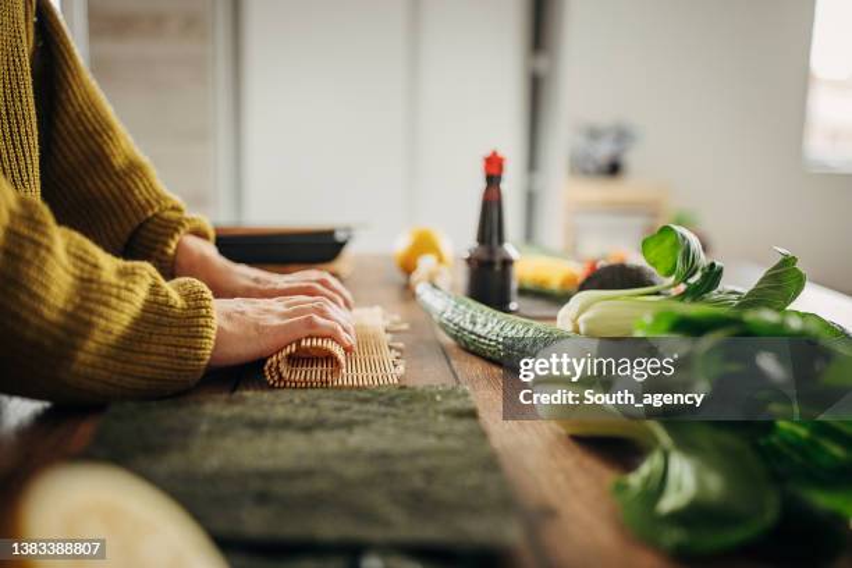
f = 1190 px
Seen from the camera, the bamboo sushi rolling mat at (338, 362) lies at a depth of 126.3 centimetres.
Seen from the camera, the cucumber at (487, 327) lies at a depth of 133.7 centimetres.
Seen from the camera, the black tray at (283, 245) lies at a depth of 181.0 centimetres.
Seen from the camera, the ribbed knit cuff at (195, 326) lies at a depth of 120.9 centimetres.
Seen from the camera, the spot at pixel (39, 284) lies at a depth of 108.1 centimetres.
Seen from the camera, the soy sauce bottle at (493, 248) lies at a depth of 161.2 centimetres.
